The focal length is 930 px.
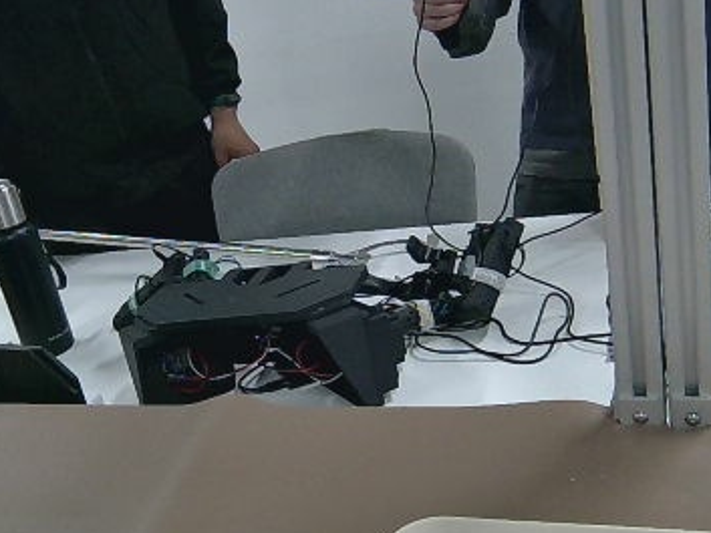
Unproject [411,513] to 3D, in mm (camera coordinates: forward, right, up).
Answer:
(613, 37, -164)

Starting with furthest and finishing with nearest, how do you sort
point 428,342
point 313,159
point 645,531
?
point 313,159 → point 428,342 → point 645,531

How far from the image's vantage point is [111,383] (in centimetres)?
113.3

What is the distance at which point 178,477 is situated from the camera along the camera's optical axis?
70.8 centimetres

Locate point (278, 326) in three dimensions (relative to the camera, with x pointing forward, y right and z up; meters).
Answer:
(0.992, -0.082, -0.065)

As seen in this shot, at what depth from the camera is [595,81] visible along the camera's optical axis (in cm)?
57.9

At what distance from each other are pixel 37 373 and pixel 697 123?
2.105ft

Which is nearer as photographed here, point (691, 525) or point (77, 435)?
point (691, 525)

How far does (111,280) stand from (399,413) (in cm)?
87.0

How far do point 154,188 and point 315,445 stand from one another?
1057 mm

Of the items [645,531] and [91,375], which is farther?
[91,375]

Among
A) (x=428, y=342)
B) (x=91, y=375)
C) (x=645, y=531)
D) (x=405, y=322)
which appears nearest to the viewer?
(x=645, y=531)

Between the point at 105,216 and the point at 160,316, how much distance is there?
744 millimetres

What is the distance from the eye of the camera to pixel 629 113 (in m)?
0.58

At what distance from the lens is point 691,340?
2.051 ft

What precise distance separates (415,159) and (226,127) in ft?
1.45

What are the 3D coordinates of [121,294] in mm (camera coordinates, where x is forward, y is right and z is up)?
(1420, -362, -43)

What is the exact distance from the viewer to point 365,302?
1.07m

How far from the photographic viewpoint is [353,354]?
922 mm

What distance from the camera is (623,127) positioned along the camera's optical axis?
58.2 cm

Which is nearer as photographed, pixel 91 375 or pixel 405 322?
pixel 405 322

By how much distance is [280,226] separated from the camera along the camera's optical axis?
61.73 inches

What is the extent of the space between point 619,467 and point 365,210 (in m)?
0.94
